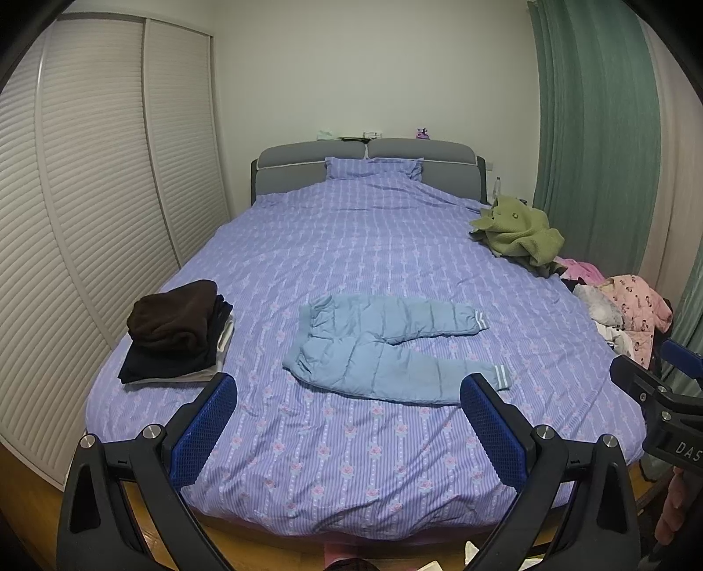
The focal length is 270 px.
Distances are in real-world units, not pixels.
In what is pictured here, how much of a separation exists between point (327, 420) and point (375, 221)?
1055 millimetres

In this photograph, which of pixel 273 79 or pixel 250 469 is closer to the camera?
pixel 250 469

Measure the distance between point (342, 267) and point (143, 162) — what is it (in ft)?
4.992

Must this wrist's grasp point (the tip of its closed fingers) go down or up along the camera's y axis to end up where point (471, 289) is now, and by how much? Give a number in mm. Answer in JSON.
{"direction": "up", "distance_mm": 66}

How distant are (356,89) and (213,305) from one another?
2.077 meters

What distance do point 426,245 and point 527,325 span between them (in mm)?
543

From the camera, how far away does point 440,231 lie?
1.225 metres

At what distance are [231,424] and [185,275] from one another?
772 mm

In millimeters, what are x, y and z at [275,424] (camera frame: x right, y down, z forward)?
(-146, 256, 499)

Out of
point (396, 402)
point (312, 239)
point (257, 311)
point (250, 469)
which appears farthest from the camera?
point (312, 239)

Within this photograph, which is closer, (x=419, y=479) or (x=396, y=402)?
(x=419, y=479)

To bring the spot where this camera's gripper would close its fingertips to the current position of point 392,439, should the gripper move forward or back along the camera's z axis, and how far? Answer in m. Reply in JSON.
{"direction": "forward", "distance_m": 0.330}

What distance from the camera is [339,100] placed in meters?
1.785

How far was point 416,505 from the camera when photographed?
14.24 inches

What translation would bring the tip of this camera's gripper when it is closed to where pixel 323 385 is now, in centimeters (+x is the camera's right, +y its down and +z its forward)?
(-4.9, 14.7, 41.6)

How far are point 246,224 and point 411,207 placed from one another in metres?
0.969

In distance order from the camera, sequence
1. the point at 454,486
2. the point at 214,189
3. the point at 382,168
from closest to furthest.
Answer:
1. the point at 454,486
2. the point at 382,168
3. the point at 214,189

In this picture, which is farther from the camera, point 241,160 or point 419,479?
point 241,160

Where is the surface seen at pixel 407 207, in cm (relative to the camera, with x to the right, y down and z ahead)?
(35.2, -53.3, 149.3)

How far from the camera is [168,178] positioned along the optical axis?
4.799ft

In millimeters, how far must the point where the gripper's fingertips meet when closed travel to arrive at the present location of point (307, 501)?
418

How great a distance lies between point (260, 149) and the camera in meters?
2.056

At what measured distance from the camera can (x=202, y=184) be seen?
1888 mm

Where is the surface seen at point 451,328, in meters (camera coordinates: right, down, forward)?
(0.271, 0.077, 0.661)

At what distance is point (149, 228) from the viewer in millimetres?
1371

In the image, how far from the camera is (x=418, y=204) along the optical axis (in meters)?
1.516

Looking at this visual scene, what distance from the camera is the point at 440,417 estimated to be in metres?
0.484
